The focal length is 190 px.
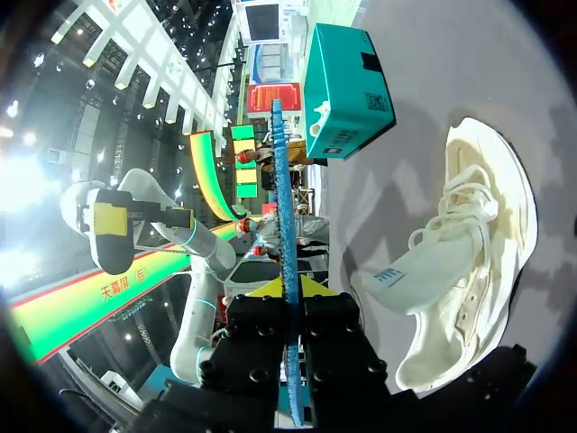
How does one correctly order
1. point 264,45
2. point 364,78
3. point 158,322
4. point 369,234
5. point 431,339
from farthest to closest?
point 264,45 > point 158,322 > point 369,234 > point 364,78 > point 431,339

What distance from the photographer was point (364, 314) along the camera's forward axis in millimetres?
475

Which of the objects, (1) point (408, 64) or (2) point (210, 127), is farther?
(2) point (210, 127)

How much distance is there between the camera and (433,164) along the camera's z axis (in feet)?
0.756

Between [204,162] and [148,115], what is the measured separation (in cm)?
304.2

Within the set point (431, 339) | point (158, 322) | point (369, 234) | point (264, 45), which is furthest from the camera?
point (264, 45)

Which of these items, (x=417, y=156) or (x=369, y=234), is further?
(x=369, y=234)

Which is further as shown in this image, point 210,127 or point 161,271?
point 210,127

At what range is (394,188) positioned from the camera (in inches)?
14.04

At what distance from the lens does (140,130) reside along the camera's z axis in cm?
400.0

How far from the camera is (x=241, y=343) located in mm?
61

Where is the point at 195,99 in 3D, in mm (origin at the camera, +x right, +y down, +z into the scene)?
(-4064, -4493, 6326)

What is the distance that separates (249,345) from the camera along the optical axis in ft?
0.200

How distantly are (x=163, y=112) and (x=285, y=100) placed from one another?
4534 millimetres

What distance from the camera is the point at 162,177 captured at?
530.8 centimetres

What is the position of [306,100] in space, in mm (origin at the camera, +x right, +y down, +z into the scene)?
(56, -415, 662)

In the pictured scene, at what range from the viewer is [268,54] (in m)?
6.032

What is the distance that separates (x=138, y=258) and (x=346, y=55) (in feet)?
19.504

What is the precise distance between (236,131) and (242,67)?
343.7 centimetres

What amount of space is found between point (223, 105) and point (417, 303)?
30.113ft

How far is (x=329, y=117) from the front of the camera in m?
0.339

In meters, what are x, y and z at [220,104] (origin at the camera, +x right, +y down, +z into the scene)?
(-3.228, -4.618, 7.259)

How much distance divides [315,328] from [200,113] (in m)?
8.762
